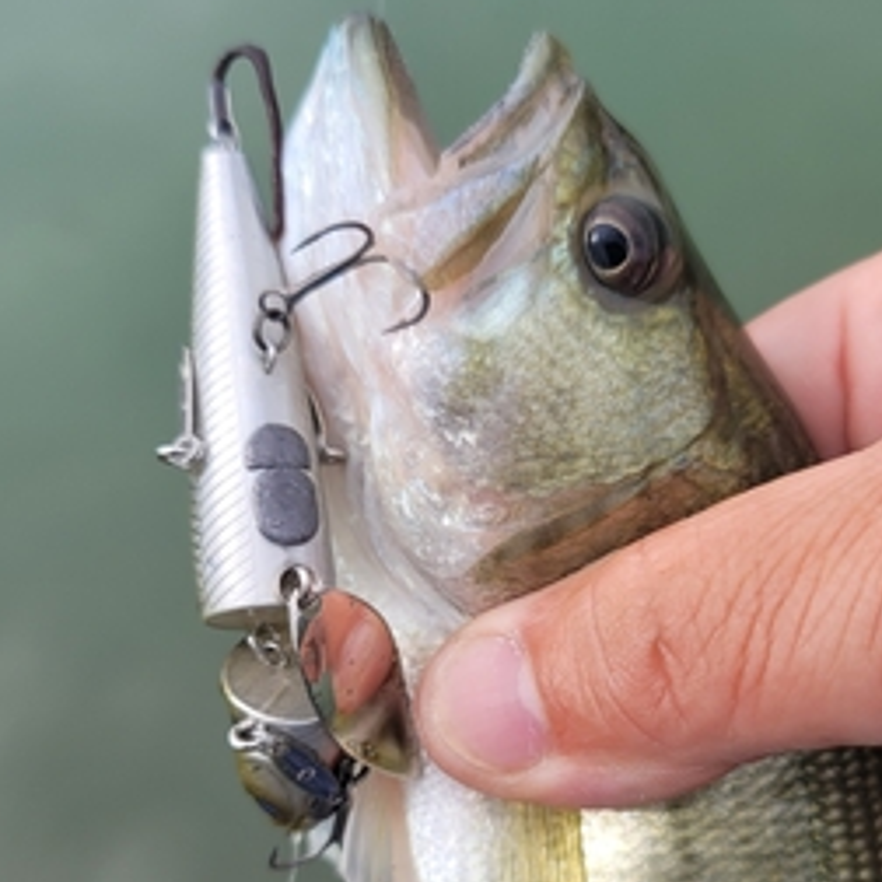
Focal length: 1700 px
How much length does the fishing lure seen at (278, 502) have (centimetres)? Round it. About 8 cm, I think.
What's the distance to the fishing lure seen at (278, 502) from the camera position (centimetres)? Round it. Looks like 18 cm.
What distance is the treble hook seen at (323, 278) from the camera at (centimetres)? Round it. It's roughly 18 cm from the lens.
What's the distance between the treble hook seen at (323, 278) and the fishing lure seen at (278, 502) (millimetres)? Straight line: 24 mm.
